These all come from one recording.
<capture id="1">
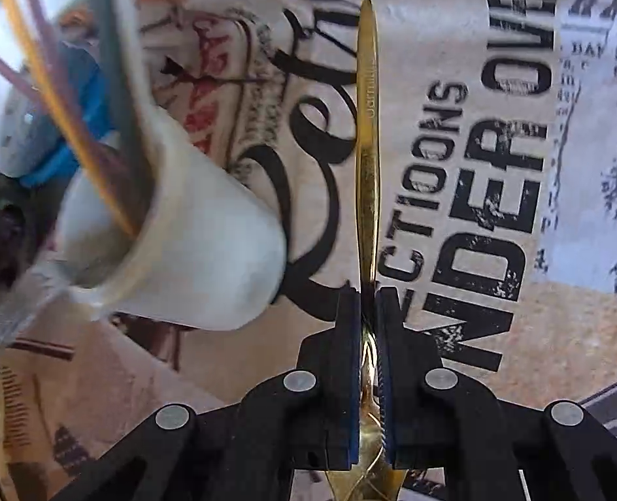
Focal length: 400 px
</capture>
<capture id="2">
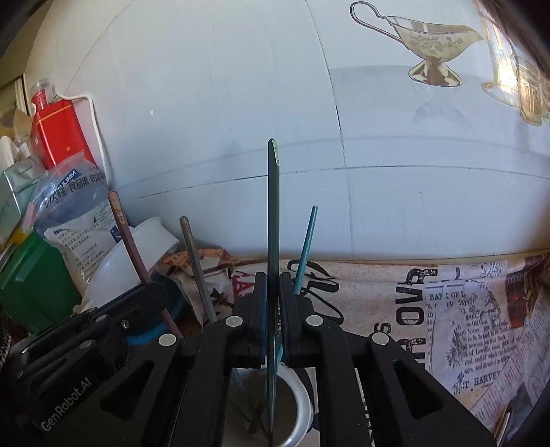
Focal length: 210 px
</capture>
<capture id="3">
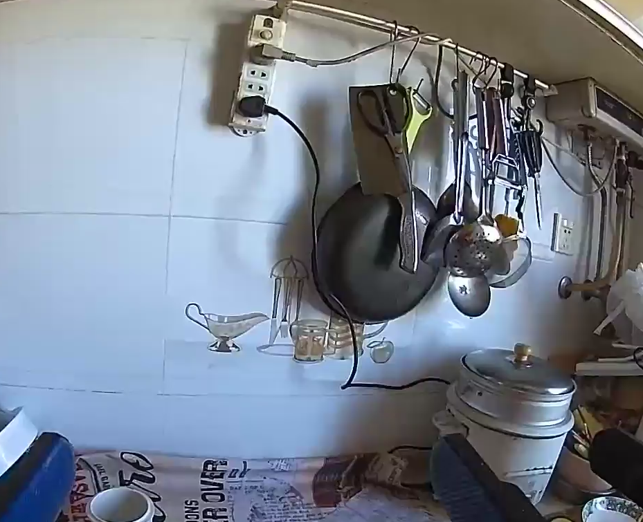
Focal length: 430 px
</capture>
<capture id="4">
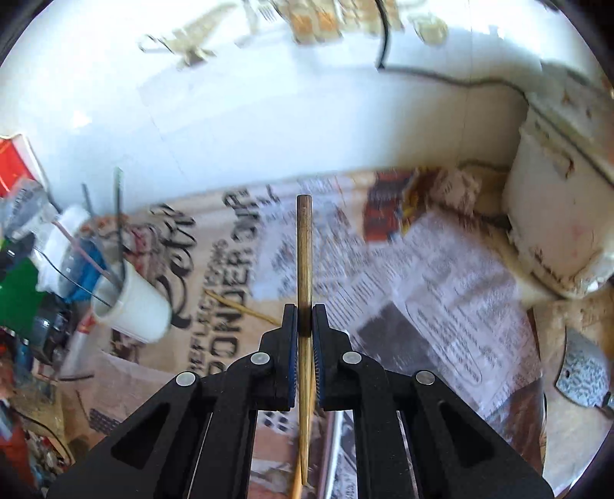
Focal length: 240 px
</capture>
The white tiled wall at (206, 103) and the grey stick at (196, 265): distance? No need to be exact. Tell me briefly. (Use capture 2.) Around 16 cm, point to point.
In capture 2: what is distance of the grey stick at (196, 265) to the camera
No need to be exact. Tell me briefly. Close to 15 cm.
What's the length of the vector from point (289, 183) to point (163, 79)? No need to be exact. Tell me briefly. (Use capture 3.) I get 26 cm.
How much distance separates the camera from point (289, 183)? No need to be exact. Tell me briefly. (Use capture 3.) Close to 67 cm.
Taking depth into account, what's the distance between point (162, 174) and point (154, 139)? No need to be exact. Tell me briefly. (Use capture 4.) Around 7 cm.
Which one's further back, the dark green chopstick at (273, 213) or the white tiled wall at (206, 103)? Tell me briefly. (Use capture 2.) The white tiled wall, I'd say.
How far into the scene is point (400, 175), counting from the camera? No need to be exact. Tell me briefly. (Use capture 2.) 17 cm, roughly.
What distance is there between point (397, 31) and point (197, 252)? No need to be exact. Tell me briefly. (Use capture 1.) I'd say 19 cm.
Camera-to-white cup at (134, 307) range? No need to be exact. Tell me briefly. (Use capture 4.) Around 23 cm.
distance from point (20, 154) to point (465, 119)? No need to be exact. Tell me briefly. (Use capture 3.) Roughly 72 cm.
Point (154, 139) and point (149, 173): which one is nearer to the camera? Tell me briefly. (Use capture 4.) Pretty sure it's point (154, 139).
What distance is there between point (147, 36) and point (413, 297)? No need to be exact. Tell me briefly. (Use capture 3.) ~61 cm
